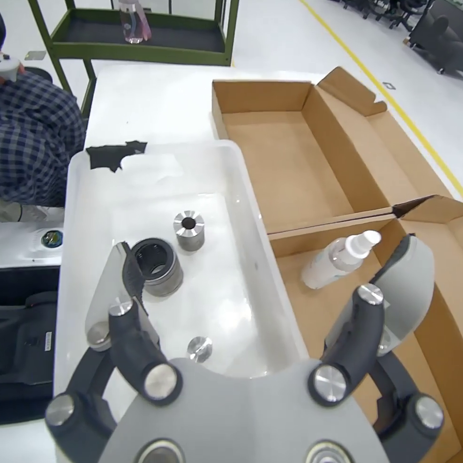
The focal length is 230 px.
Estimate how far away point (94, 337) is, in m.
0.08
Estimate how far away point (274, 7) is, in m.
2.23
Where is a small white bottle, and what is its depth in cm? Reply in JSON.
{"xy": [343, 254], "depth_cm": 22.9}
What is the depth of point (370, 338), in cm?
7.2
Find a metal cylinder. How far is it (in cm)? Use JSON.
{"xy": [188, 223], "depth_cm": 29.0}
